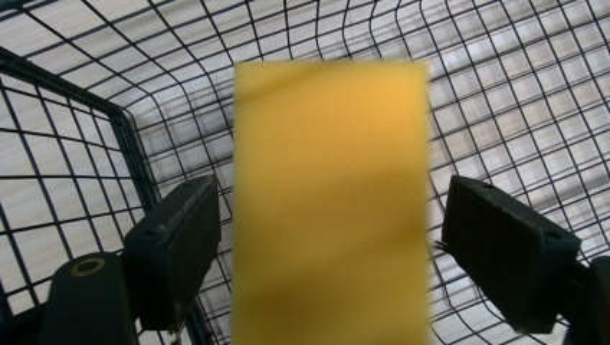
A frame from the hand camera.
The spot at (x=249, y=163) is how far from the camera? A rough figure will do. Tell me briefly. Close to 0.11 metres.
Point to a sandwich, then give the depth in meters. I don't see a sandwich.
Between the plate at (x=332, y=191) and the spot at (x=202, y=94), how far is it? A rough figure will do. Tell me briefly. No plate in view, so I can't say.
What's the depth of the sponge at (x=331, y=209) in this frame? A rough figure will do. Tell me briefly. 0.11 metres.
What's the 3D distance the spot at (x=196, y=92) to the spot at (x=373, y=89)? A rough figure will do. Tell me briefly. Roughly 0.08 metres in a straight line.
